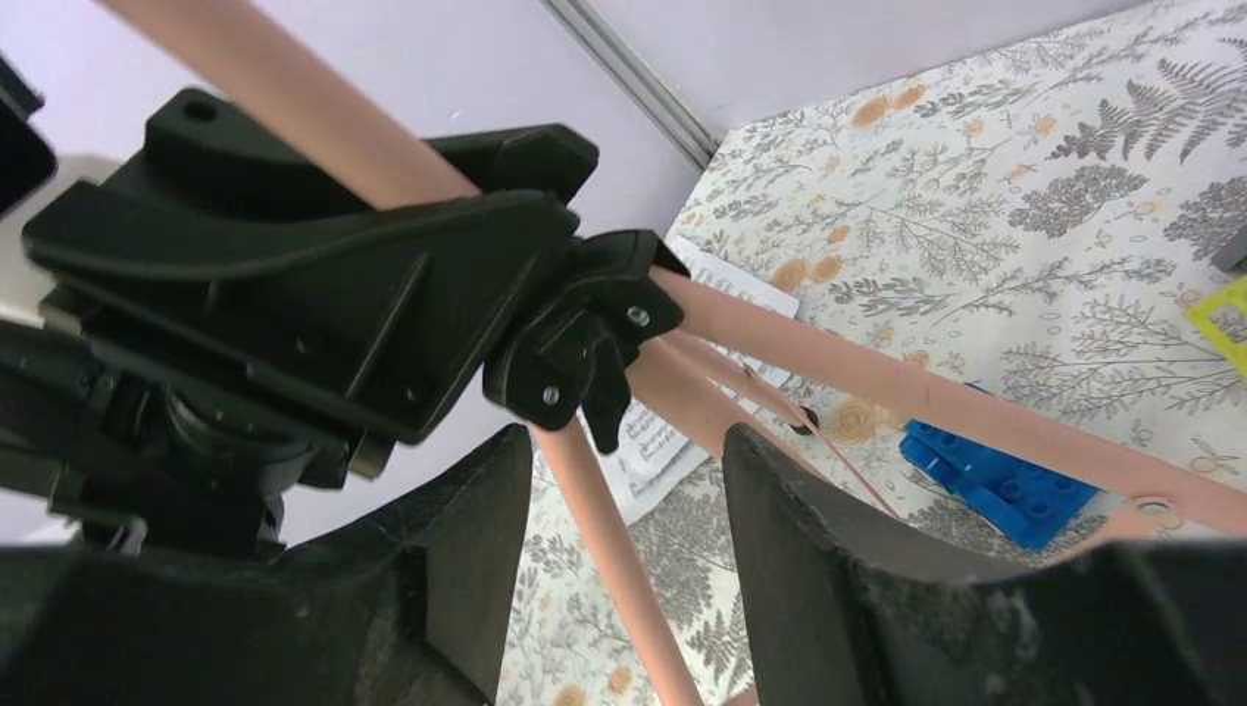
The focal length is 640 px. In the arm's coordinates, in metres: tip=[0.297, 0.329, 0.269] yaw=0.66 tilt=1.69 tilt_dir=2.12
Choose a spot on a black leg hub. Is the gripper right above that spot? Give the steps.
Black leg hub: at (581, 339)
Going straight down, the gripper lands at: (626, 438)
Offset right in the image ≈ 0.002 m
Offset up in the image ≈ 0.019 m
Image right, in the arm's axes = (cos(yaw), sin(yaw)) = (cos(0.66), sin(0.66)) = (0.790, 0.613)
Image up, in the arm's axes = (-sin(yaw), cos(yaw)) = (-0.613, 0.790)
Move = offset right × image right + offset up × image up = 0.002 × (0.790, 0.613) + 0.019 × (-0.613, 0.790) = (-0.010, 0.016) m
Target = tip + move = (0.297, 0.329) + (-0.010, 0.016) = (0.287, 0.345) m
Length of the move = √((-0.010)² + 0.016²) = 0.019 m
Lined up (within 0.02 m)? 0.019 < 0.02, so yes
